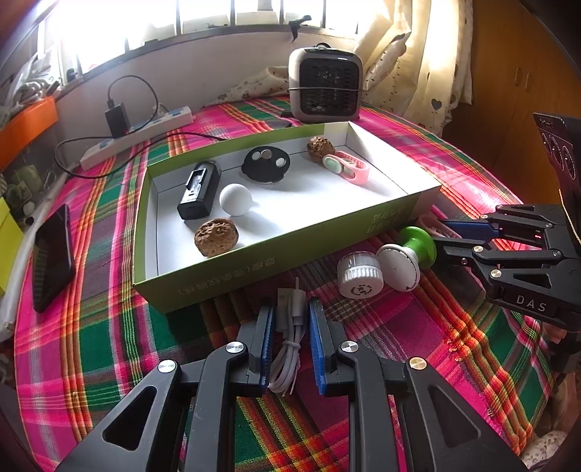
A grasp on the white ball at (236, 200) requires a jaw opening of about 3 cm.
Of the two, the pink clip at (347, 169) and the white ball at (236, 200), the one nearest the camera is the white ball.
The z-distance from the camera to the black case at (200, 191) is 17 cm.
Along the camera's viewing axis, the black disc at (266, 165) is 20 cm out.
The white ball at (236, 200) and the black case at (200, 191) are 3 cm apart.
